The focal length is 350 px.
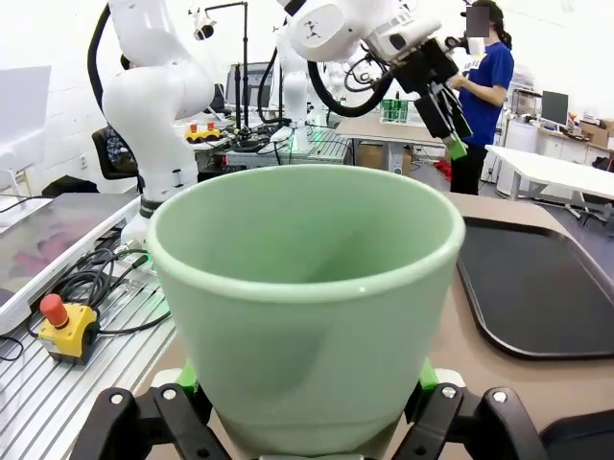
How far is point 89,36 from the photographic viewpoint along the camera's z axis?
2.170 meters

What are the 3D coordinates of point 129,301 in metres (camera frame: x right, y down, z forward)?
(-0.329, 0.117, 0.570)

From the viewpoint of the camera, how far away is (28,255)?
584 mm

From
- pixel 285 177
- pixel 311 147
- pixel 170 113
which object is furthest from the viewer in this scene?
pixel 311 147

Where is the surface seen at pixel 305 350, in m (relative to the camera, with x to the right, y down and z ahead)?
(-0.001, 0.021, 0.062)

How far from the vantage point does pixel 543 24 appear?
339.2 centimetres

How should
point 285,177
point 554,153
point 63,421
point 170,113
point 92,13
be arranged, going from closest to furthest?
point 285,177 < point 63,421 < point 170,113 < point 92,13 < point 554,153

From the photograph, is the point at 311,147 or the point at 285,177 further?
the point at 311,147

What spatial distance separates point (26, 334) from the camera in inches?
17.78

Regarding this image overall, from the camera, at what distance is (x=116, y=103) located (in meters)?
0.456

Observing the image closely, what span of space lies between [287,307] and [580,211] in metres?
4.446

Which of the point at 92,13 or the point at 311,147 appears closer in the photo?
the point at 311,147

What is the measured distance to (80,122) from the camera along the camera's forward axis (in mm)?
2356

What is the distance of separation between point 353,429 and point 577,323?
0.399 meters

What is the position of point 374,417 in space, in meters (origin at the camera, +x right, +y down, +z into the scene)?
(0.017, 0.047, 0.080)

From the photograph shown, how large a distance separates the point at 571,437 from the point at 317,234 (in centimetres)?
28.0

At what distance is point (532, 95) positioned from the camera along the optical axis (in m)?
3.812

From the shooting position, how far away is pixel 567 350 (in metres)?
0.283

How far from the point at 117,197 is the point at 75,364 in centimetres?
59.6

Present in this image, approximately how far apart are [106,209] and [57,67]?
2.208 m

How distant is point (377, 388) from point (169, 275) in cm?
5.2

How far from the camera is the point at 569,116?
3.218 meters

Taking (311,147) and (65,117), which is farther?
(65,117)
